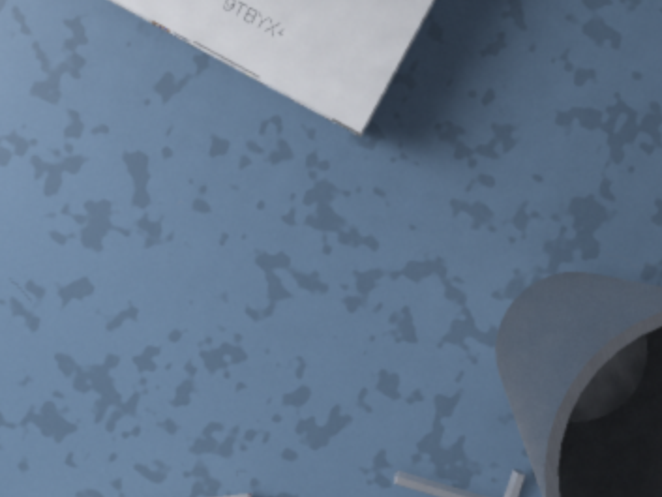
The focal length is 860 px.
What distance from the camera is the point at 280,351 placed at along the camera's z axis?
0.961 feet

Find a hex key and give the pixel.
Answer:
(464, 496)

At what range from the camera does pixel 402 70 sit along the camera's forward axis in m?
0.28

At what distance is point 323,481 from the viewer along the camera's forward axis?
300 mm

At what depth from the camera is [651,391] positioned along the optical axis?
0.940ft

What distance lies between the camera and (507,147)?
11.22 inches

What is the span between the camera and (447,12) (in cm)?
27.7

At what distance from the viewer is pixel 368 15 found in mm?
246

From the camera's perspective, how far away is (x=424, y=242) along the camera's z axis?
28.9 cm
